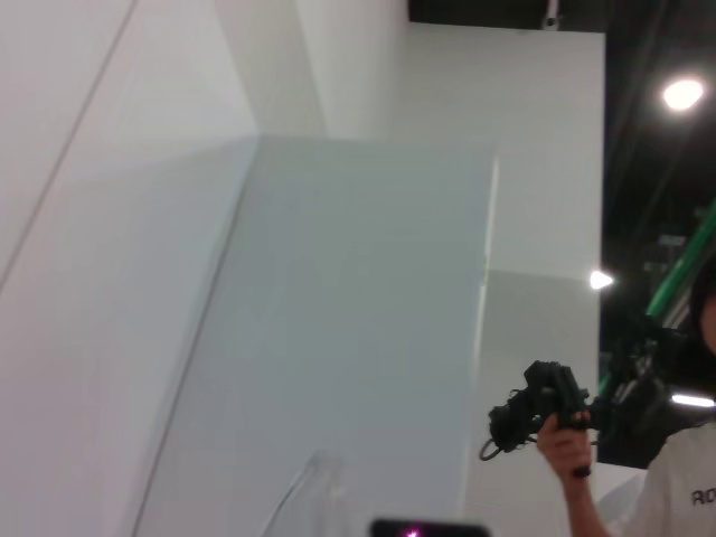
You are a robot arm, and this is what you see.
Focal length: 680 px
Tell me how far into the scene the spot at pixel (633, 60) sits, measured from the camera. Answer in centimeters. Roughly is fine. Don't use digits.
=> Four hundred twenty-one centimetres
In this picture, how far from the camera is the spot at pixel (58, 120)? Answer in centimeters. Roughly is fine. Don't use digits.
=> Sixty-four centimetres
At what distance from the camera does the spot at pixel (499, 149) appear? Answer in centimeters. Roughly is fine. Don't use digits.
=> Two hundred forty-seven centimetres
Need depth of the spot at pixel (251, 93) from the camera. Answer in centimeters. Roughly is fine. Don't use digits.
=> One hundred eighteen centimetres
